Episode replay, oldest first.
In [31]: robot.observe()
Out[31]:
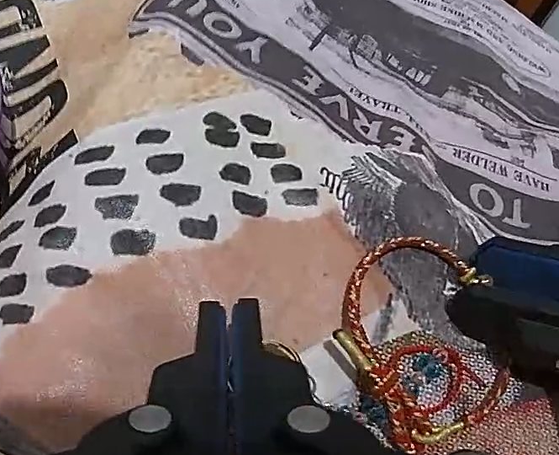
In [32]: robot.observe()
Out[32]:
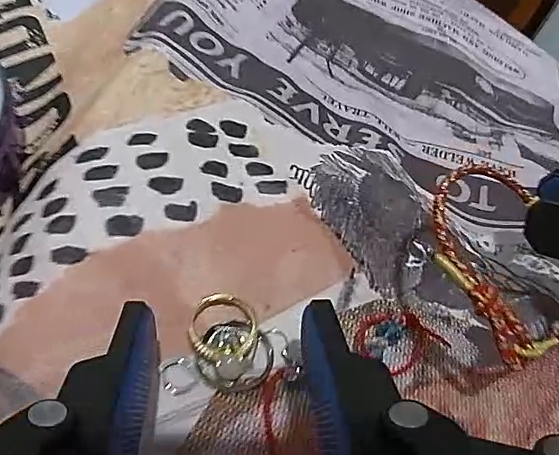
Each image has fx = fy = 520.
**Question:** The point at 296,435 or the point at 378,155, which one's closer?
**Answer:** point at 296,435

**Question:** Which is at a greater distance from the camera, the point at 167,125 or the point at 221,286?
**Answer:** point at 167,125

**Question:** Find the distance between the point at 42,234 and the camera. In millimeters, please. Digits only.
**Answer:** 153

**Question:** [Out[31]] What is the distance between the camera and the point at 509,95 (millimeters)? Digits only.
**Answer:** 247

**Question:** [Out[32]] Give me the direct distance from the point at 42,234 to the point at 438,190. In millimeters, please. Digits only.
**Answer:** 151

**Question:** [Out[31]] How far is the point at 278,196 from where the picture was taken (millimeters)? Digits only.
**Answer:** 153

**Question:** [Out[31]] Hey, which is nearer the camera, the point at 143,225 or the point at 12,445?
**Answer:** point at 12,445

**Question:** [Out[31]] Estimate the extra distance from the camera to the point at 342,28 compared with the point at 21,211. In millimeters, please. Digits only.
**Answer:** 97

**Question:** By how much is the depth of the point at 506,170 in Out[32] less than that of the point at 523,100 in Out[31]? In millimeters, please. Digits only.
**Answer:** 35

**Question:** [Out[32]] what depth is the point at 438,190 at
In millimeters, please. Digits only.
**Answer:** 205

